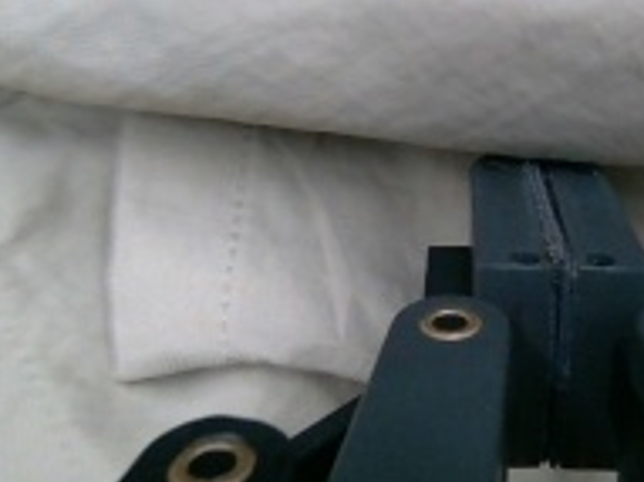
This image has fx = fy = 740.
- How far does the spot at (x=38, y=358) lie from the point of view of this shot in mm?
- 130mm
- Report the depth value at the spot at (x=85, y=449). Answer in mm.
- 122mm
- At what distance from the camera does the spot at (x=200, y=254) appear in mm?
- 107mm
